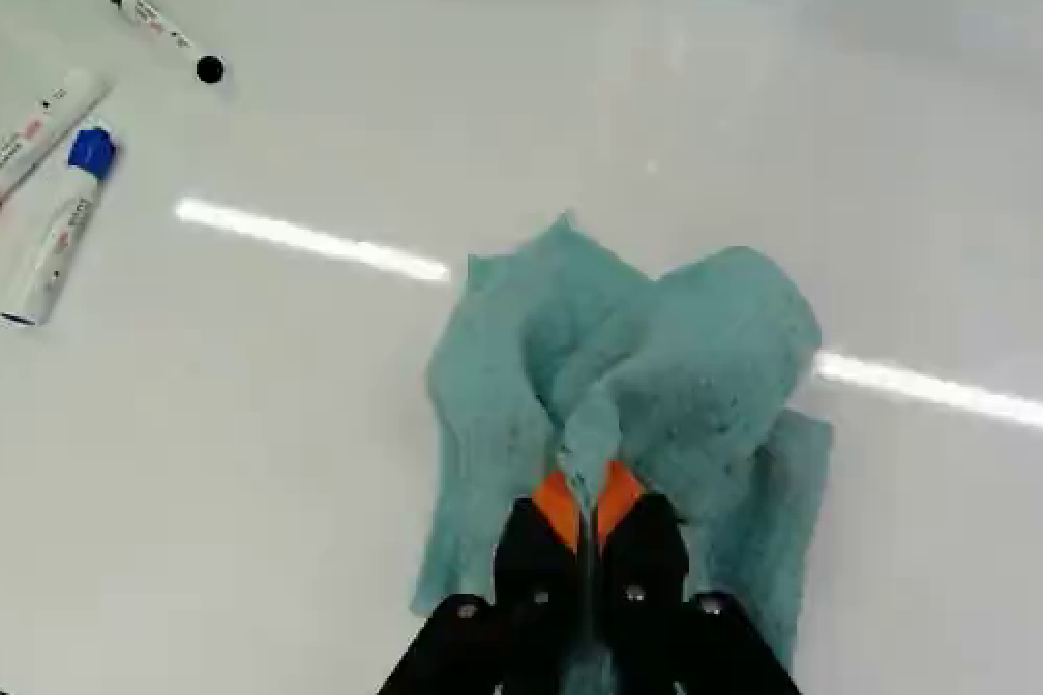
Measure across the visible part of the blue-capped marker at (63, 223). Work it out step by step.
Actual span ≈ 12.0 cm
Edge pixels: (21, 323), (103, 131)
Span in the image = √((103 − 21)² + (323 − 131)²) = 209 px
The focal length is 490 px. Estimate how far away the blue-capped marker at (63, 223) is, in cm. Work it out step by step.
Distance from the camera = focal length × actual span ÷ span in the image = 490 × 12.0 ÷ 209 = 28.1 cm
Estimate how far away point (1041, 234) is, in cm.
26.6
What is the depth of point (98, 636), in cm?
22.7
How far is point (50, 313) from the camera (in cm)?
26.9
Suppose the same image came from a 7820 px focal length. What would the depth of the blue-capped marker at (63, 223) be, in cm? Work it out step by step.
Distance from the camera = focal length × actual span ÷ span in the image = 7820 × 12.0 ÷ 209 = 449.0 cm
